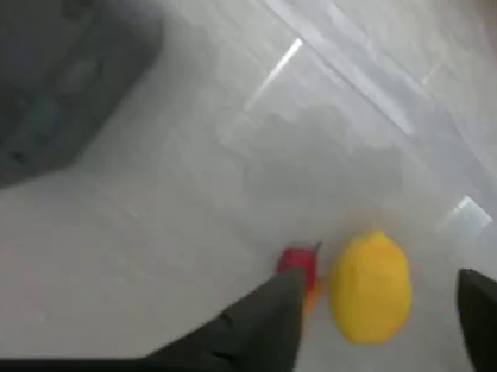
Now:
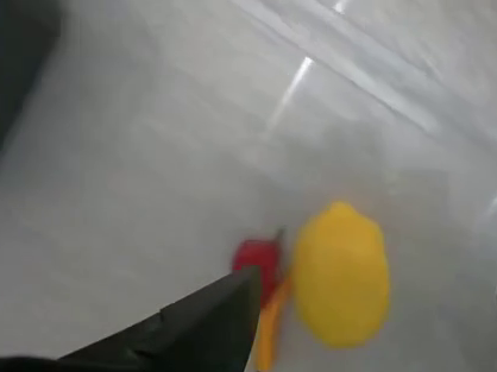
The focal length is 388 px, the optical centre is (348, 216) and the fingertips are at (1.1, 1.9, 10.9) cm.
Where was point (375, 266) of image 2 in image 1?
[402, 286]
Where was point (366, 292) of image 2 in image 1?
[393, 305]
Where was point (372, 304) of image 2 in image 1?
[394, 314]
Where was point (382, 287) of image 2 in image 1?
[405, 301]
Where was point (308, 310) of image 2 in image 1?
[343, 313]
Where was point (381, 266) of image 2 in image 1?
[406, 286]
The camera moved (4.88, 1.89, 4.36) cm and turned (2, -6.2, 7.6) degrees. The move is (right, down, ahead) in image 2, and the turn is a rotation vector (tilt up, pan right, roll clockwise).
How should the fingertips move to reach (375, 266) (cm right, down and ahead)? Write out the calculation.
Same point in image 1: (402, 286)
Lens distortion: small
With the camera's turn undone = (402, 286) rotated by (-2, 6.2, -7.6) degrees = (456, 291)
Parallax in x = 456 - 375 = 81 px
Pixels from centre = 456 - 348 = 108 px
Depth = (focal length * move right - pixels from centre * move ahead) / parallax = (388 * 4.88 - 108 * 4.36) / 81 = (1893.44 - 470.88) / 81 = 1422.56 / 81 = 17.6 cm
Right of the camera = (x - centre x) * depth / focal length = (375 - 348) * 17.6 / 388 = 1.2 cm
Down from the camera = (y - centre y) * depth / focal length = (266 - 216) * 17.6 / 388 = 2.3 cm
Offset = (right, down, depth) - fingertips = (1.2, 2.3, 17.6) - (1.1, 1.9, 10.9) = (0.1, 0.4, 6.7) cm
Would closing now pinch that exact spot? no
